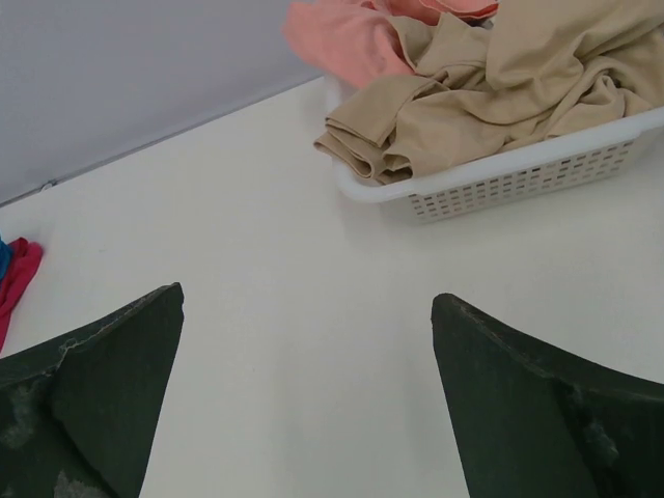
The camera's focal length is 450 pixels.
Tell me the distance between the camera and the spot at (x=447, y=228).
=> 0.420 metres.
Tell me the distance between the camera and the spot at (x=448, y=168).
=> 0.332 metres.
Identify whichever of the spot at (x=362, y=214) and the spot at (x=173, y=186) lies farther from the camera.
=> The spot at (x=173, y=186).
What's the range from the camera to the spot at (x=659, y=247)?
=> 0.346 metres.
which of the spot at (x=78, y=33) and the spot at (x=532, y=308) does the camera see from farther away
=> The spot at (x=78, y=33).
